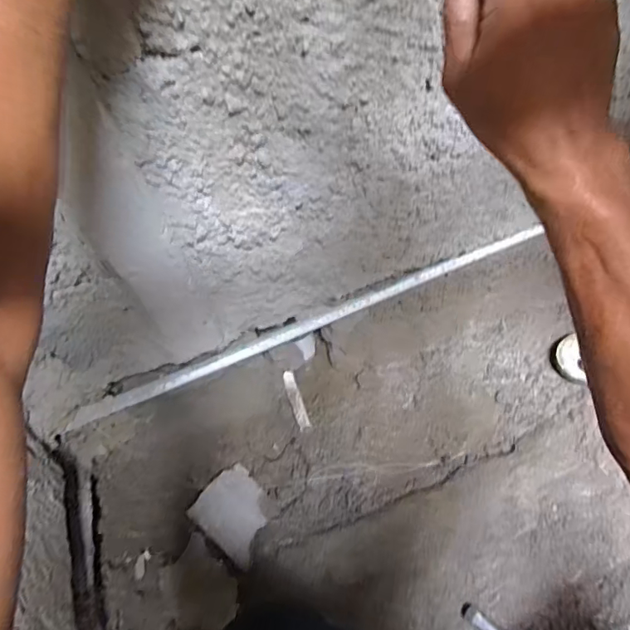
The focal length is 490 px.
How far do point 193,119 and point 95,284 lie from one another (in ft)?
0.766

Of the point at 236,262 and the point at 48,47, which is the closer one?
the point at 48,47

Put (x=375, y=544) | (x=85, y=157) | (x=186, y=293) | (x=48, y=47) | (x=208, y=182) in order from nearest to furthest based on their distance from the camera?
(x=48, y=47) < (x=85, y=157) < (x=208, y=182) < (x=186, y=293) < (x=375, y=544)

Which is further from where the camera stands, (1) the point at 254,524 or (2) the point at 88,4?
(1) the point at 254,524

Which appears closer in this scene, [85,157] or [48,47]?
[48,47]

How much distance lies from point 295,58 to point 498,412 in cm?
64.6

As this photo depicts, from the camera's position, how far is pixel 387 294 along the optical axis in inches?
31.04

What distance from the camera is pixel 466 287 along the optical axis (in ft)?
2.805

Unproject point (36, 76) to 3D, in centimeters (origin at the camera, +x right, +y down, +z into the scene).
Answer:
(-13.6, -11.7, 24.8)

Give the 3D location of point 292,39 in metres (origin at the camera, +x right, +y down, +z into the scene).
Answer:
(-0.020, -0.255, 0.448)

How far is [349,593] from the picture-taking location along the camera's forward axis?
2.345 ft

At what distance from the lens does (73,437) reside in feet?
2.568

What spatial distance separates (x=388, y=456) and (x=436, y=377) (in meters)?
0.171

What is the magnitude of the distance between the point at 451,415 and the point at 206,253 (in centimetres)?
50.7

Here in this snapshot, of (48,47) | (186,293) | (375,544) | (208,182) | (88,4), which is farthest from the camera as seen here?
(375,544)

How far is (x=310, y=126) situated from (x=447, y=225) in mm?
290

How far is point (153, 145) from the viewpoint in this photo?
483mm

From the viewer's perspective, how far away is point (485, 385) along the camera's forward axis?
86.0 centimetres

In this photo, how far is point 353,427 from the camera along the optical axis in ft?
2.797

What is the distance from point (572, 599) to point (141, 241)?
752mm

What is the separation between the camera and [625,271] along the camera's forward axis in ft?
0.815

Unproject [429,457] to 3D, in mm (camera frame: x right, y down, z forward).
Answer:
(192, 237, 802)

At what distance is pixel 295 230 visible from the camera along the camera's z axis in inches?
24.41
